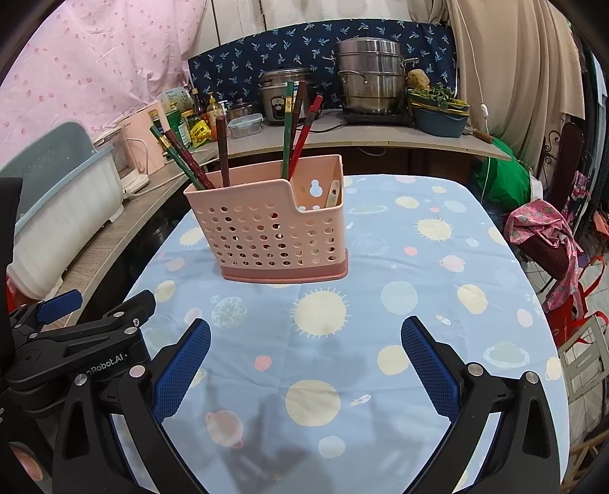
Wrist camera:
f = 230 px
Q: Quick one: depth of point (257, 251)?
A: Looks like 11.4 inches.
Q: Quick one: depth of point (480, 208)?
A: Looks like 15.1 inches.
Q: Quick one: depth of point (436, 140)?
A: Looks like 25.4 inches.
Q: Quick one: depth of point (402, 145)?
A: Looks like 24.9 inches.
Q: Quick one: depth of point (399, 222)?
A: Looks like 14.8 inches.
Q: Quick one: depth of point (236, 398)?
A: Looks like 8.2 inches.
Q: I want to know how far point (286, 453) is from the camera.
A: The depth is 6.3 inches.
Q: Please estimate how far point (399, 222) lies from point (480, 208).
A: approx 8.3 inches
